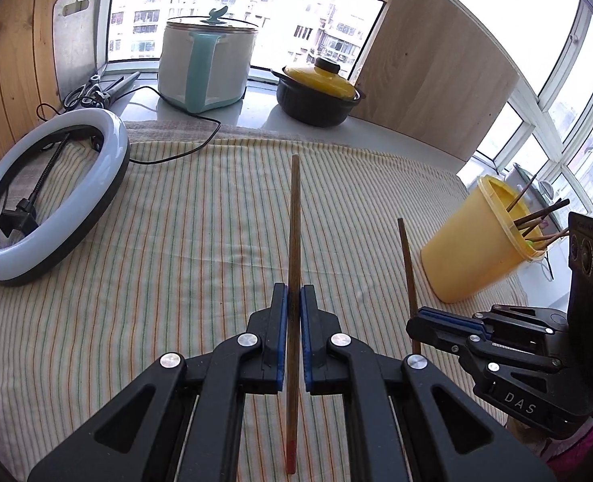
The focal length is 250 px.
Next, the distance between the tall yellow plastic cup at pixel (477, 240) and the striped cloth at pixel (193, 223). Report lengths in centimeters. Roughly is fine.
29
how far away is the tall yellow plastic cup at pixel (477, 240) from the camera in this shot
Report lengths in centimeters. Roughly is fine.
21
How far is pixel (107, 265) located from pixel (105, 76) (centimeters)? Roughly is fine.
49
distance from camera to the striped cloth at pixel (193, 223) (centimeters)? Roughly is fine.
23
